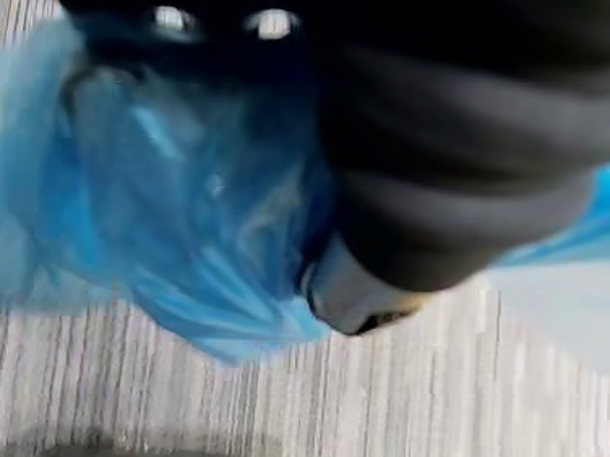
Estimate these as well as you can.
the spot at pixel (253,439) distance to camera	60.7cm
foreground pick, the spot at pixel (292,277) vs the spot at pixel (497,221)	The spot at pixel (497,221)
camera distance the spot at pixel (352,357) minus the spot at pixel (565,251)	63.6cm
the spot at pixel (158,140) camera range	10.0cm
